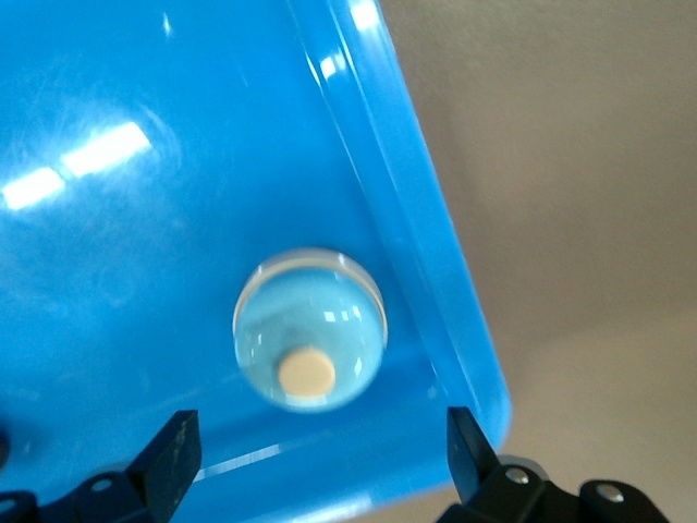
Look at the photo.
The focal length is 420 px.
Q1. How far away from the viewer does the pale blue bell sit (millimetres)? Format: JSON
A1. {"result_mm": 147}

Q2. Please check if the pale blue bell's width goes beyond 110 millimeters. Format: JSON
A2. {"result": false}

